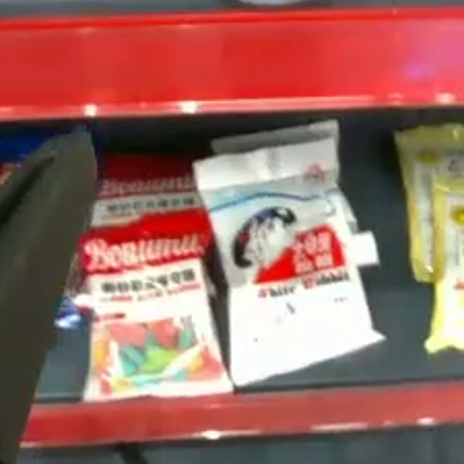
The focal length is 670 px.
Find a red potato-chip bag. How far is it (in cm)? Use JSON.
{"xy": [157, 357], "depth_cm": 60.0}
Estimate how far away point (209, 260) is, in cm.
64.2
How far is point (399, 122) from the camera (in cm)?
77.4
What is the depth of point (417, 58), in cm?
27.2
